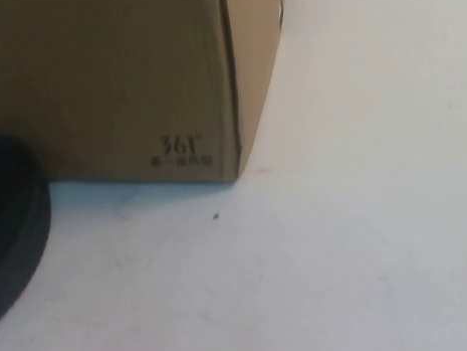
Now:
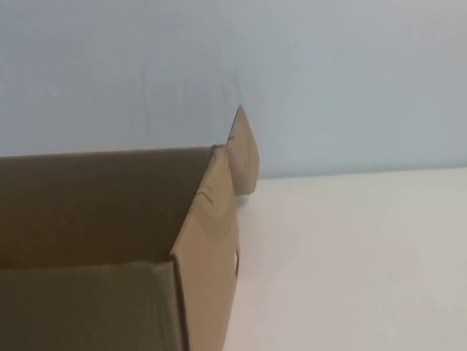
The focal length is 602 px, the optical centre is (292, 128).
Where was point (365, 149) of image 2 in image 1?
out of view
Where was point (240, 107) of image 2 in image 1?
out of view
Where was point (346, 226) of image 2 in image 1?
out of view
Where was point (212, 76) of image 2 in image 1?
out of view
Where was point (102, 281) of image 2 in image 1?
out of view
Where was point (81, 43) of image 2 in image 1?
out of view
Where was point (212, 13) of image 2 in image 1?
out of view
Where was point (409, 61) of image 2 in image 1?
out of view
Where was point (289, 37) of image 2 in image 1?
out of view
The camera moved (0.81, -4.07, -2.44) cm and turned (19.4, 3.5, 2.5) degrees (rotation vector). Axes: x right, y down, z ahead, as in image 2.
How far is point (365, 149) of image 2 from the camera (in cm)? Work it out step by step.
In image 1: out of view, so can't triangulate
Depth ≈ 79.6 cm
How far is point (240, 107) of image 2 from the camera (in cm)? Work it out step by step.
In image 1: out of view, so can't triangulate
Depth ≈ 74.0 cm
